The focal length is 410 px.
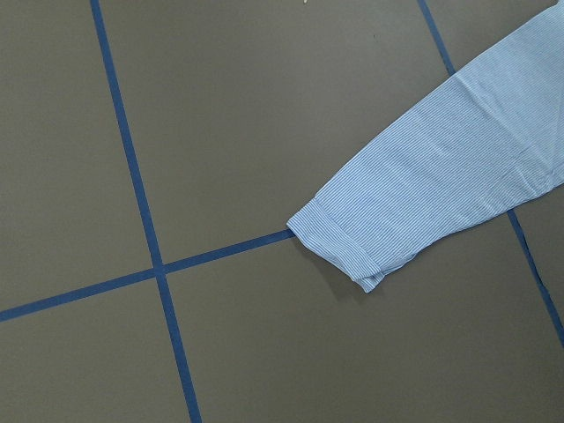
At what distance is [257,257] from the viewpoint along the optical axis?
43.8 cm

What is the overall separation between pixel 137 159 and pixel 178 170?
1.82 inches

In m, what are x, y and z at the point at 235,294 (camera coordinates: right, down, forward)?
(-0.049, 0.084, 0.427)

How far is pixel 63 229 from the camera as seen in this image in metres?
0.424

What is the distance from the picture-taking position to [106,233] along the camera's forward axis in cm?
42.8

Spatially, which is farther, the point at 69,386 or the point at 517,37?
the point at 517,37

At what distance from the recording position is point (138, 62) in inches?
18.68

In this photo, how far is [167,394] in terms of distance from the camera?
399mm

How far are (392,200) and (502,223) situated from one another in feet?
0.441

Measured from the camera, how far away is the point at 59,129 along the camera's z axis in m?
0.448

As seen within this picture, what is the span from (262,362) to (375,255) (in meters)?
0.162

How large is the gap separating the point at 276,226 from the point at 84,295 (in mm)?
207

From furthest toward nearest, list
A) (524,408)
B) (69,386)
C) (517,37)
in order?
(517,37) > (524,408) > (69,386)

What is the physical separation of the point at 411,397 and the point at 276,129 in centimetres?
32.4

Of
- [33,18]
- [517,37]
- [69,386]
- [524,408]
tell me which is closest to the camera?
[69,386]

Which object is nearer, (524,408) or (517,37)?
(524,408)

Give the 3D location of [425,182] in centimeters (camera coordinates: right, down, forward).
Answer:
(16.5, -3.6, 47.3)

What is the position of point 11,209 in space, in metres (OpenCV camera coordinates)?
(-0.281, -0.005, 0.424)

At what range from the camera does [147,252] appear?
0.427m

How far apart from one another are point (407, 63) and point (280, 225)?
0.262 meters

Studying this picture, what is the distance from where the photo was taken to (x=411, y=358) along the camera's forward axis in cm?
43.0

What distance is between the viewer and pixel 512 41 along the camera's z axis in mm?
528
